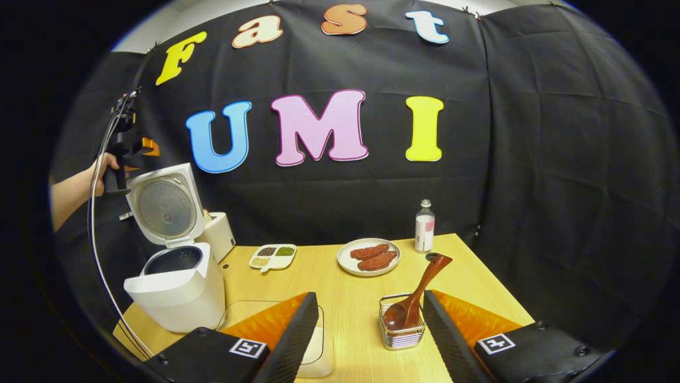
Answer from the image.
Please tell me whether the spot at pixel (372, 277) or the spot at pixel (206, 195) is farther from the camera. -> spot at pixel (206, 195)
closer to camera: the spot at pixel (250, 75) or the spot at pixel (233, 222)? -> spot at pixel (250, 75)
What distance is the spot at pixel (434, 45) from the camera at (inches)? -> 27.1
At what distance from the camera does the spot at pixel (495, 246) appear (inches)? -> 30.5
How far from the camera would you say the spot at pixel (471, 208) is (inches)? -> 34.2
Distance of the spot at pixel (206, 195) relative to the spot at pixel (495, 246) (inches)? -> 52.9
